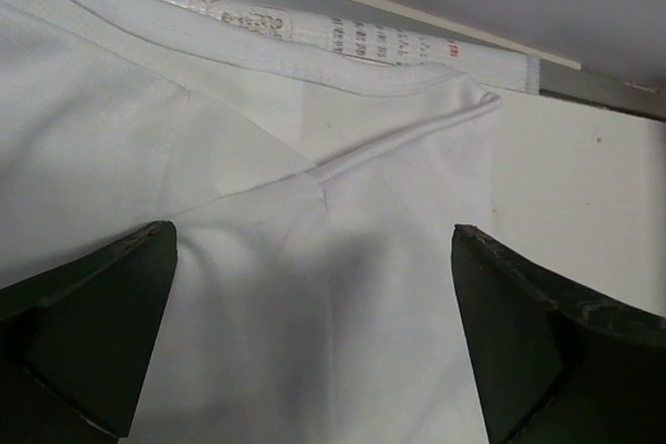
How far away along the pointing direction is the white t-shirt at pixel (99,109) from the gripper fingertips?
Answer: About 0.9 in
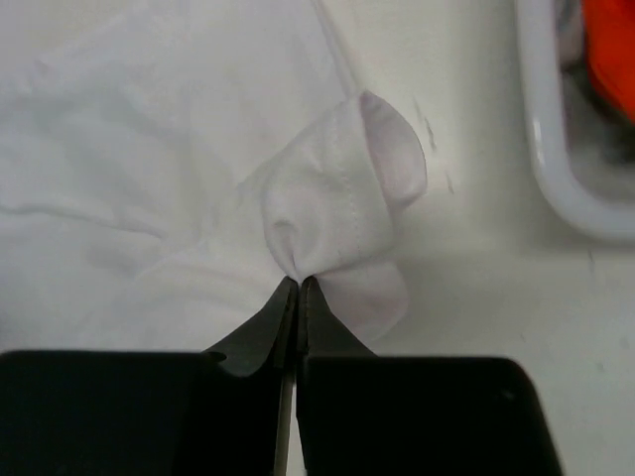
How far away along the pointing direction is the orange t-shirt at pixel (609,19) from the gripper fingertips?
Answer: About 5.7 in
